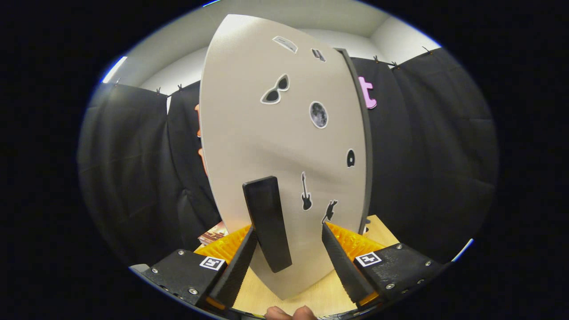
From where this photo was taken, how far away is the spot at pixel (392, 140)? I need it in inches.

~32.8 in

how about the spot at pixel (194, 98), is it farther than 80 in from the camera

no

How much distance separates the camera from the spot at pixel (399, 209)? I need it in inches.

~35.1 in

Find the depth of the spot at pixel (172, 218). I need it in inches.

~31.2 in

